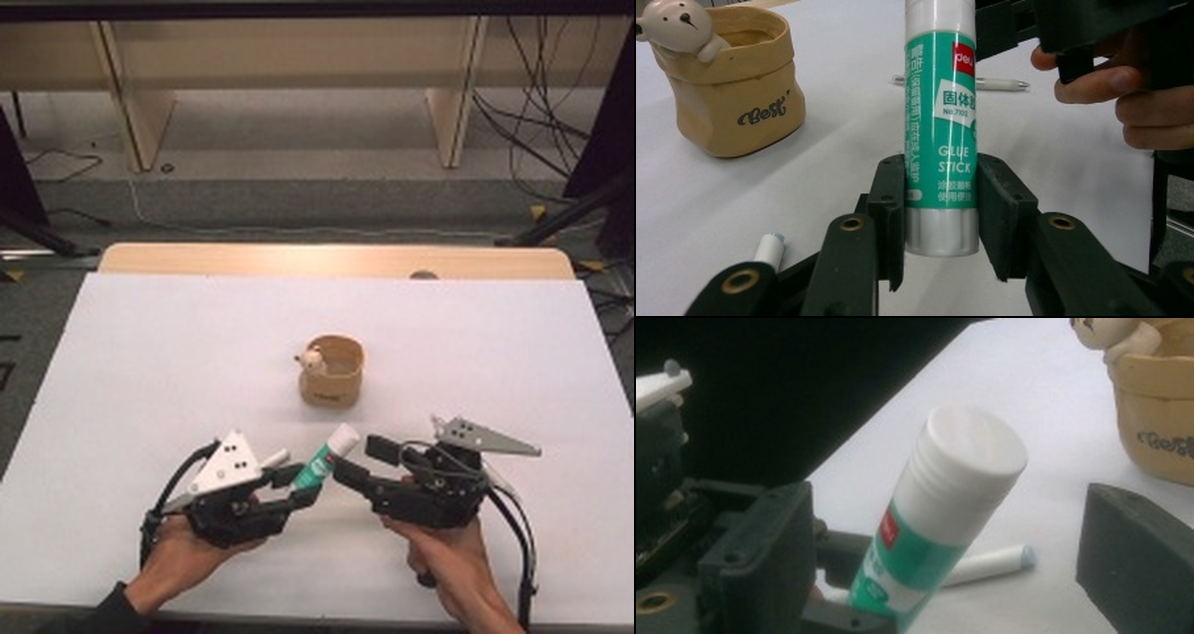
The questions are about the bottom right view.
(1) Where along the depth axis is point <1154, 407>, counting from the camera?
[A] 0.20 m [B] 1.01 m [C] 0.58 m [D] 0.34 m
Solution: [A] 0.20 m
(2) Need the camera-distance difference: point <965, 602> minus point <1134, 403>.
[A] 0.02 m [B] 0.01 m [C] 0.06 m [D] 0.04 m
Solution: [D] 0.04 m
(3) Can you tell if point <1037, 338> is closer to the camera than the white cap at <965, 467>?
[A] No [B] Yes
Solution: [A] No
